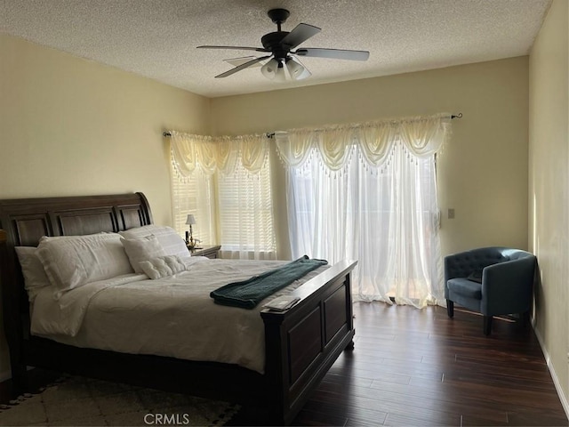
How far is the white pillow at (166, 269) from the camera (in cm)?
362.7
